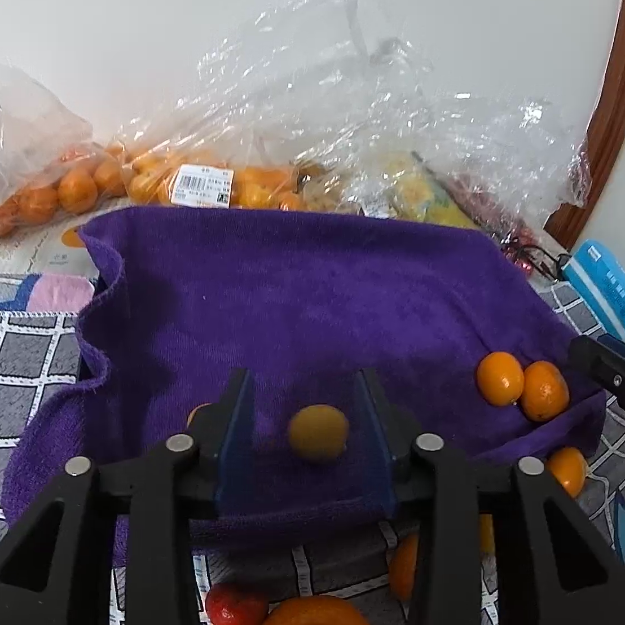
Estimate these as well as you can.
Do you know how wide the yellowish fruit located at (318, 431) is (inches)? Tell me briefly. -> Width-wise, the yellowish fruit located at (318, 431) comes in at 1.0 inches.
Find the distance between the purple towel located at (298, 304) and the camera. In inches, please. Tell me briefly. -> The purple towel located at (298, 304) has a depth from the camera of 9.1 inches.
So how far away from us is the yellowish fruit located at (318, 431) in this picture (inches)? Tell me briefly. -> In this image, the depth of the yellowish fruit located at (318, 431) is roughly 5.5 inches.
